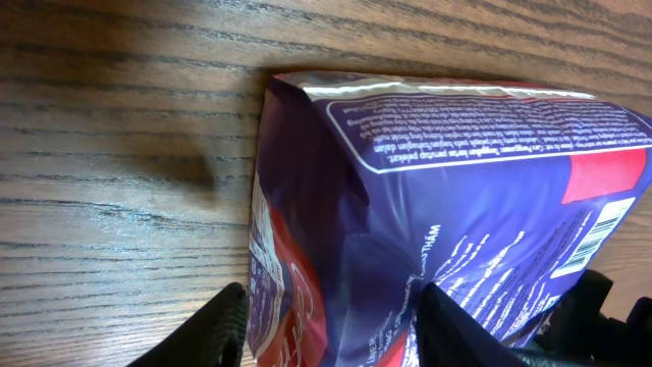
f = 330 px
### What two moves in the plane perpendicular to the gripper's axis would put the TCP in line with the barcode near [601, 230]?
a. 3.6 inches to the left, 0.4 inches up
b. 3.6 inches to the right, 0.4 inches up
b

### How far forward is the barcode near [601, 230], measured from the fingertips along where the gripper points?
0.8 inches.

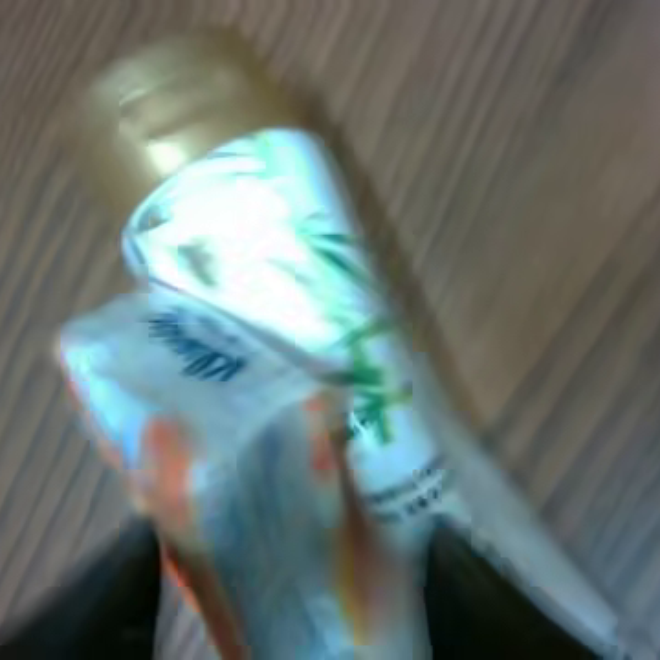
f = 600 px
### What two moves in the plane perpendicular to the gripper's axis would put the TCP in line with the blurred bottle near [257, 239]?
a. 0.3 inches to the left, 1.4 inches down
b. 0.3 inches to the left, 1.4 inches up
b

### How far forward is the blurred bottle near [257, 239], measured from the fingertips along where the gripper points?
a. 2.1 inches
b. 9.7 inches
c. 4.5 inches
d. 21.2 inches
a

